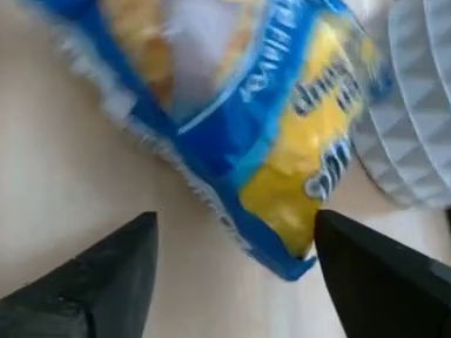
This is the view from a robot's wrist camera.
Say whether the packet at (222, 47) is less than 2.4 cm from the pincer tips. nope
